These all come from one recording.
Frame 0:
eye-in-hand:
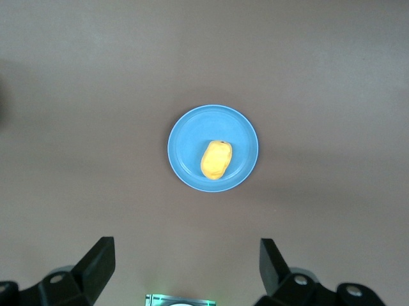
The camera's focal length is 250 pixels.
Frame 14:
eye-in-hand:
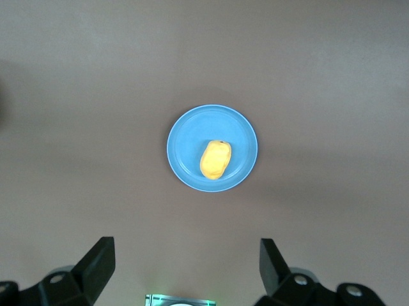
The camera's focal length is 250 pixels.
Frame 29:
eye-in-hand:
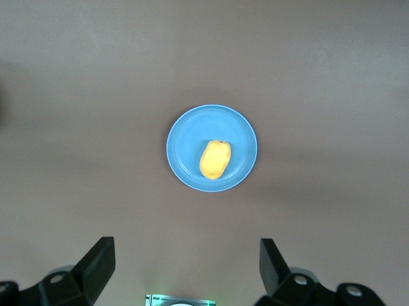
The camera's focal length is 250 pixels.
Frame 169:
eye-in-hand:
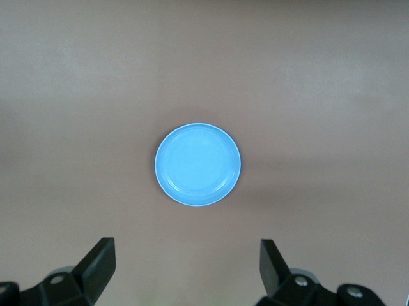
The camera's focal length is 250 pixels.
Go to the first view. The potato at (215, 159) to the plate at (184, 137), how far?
Somewhere around 3.5 in.
